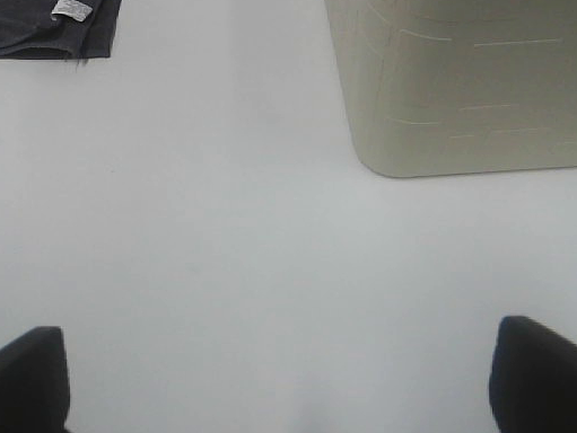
Q1. Give me the depth of pixel (373, 242). Measure in centimeters.
A1. About 38.0cm.

Q2. Estimate the camera's range to pixel (281, 427). Measure in centimeters.
A2. Roughly 31.7cm.

Q3. How far would I have to move to get from pixel (373, 242) to pixel (194, 71) in a straight line (centimeters)?
A3. About 20.9cm.

Q4. Of pixel (475, 256) and pixel (194, 71), which one is farther from the camera?
A4. Looks like pixel (194, 71).

Q5. Looking from the camera, how much further away is pixel (186, 367) than pixel (512, 404) (centimeters)?
A5. Something like 22.1cm.

Q6. For this image, determine the depth of pixel (466, 285). Measure in centimeters.
A6. 36.4cm, roughly.

Q7. How far apart are pixel (475, 256) and pixel (466, 285) in real space, point to point (centimeters)?
A7. I get 2.3cm.

Q8. I'd like to know the distance between pixel (281, 427) and pixel (186, 367). Measure in centimeters.
A8. Looks like 6.6cm.

